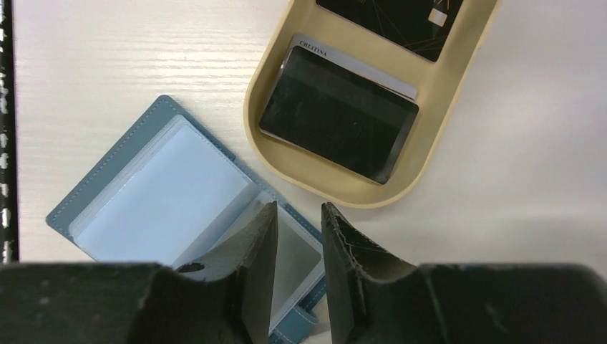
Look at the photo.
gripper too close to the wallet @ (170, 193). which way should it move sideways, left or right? Right
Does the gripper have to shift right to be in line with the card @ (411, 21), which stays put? Yep
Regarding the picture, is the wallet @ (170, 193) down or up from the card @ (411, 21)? Down
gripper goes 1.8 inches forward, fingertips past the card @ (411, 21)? Nope
